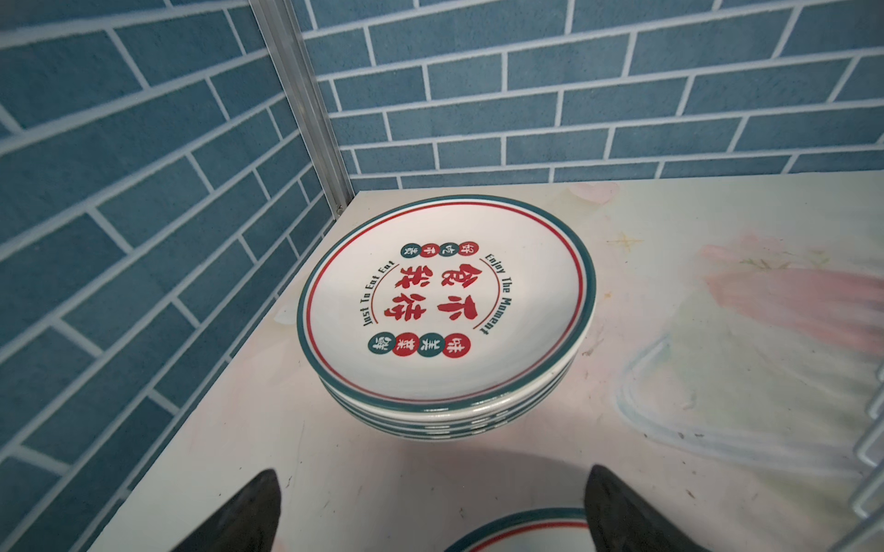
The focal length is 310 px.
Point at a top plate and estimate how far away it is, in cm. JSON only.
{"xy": [449, 297], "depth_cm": 24.0}
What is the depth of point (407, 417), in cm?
15.3
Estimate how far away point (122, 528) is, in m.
0.192
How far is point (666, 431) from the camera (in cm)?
17.8
